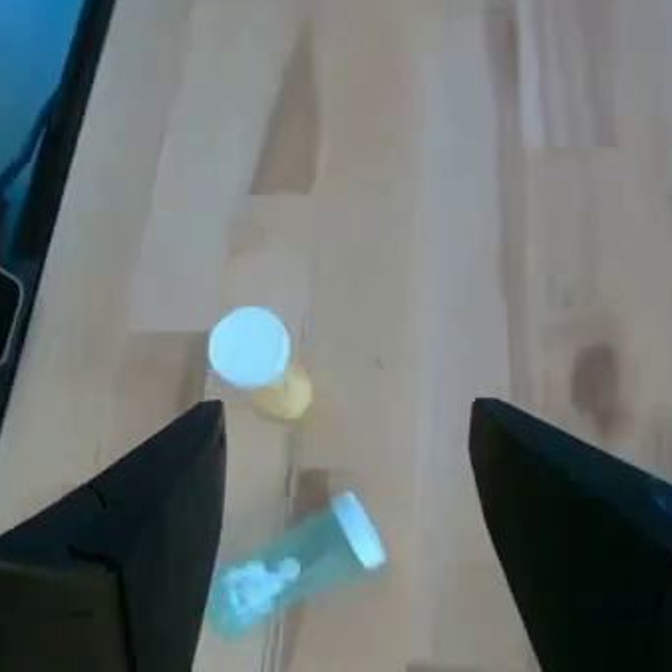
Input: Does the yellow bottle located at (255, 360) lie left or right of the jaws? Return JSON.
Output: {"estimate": "left"}
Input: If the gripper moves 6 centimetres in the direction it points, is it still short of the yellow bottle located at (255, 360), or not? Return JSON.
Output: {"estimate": true}
